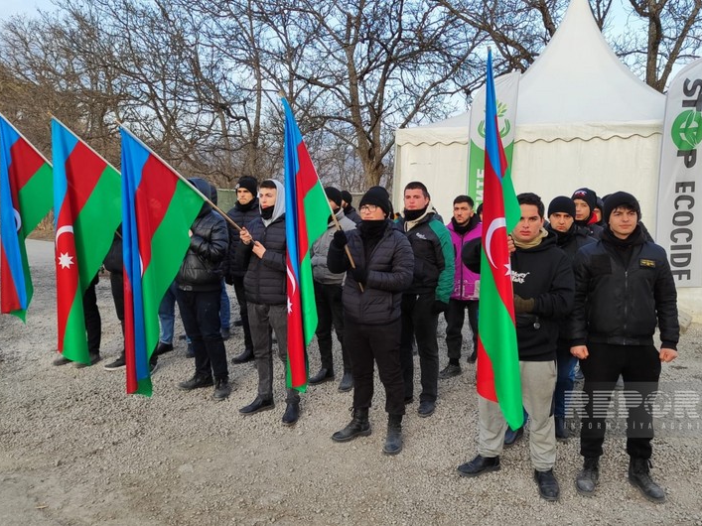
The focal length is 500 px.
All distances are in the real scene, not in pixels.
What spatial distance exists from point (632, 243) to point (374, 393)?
2604 millimetres

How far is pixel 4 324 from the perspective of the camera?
705 centimetres

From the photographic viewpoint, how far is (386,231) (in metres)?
3.50

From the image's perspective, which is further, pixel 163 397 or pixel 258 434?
pixel 163 397

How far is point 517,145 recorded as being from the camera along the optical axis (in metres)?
7.59

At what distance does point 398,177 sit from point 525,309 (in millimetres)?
5685

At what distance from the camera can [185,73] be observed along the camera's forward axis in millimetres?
15485

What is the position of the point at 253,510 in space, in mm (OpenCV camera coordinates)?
(-558, 1428, 2903)

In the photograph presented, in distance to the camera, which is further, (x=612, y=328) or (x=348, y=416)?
(x=348, y=416)

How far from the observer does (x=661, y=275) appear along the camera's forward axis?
2.80m

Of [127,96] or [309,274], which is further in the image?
[127,96]

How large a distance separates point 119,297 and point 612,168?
6746mm

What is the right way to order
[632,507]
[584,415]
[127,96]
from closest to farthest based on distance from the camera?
[632,507]
[584,415]
[127,96]

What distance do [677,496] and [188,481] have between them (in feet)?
9.88

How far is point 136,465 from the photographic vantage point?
135 inches

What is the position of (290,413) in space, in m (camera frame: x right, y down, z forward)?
(-0.48, 1.20, 4.01)

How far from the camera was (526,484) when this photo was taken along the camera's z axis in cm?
307

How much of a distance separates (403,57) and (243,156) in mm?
6627

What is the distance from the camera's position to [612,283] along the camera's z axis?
2833 mm

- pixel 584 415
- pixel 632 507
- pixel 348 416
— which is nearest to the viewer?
pixel 632 507

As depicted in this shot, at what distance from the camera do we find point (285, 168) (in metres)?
3.50

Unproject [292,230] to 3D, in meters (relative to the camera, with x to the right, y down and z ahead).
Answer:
(-0.40, -0.22, 3.45)

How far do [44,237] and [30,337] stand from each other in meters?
13.9
